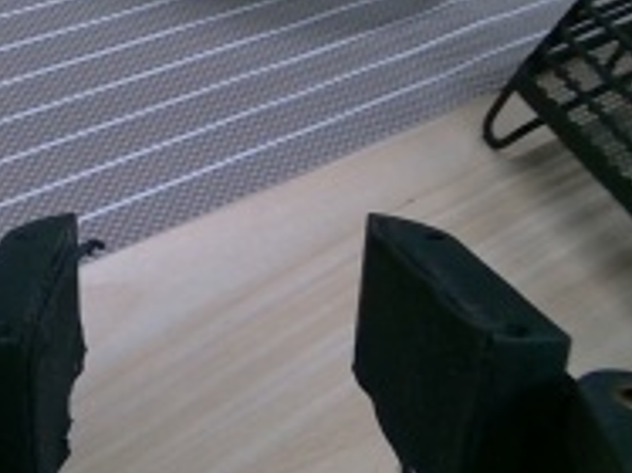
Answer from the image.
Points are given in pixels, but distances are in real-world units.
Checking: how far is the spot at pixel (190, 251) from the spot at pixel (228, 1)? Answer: 9.8 cm
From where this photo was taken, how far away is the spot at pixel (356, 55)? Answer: 24.8 cm
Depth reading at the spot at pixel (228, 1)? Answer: 24.4 cm
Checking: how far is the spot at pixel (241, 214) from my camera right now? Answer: 20.2 cm
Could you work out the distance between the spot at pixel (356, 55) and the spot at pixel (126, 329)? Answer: 12.5 cm
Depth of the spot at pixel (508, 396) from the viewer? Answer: 7.9 cm
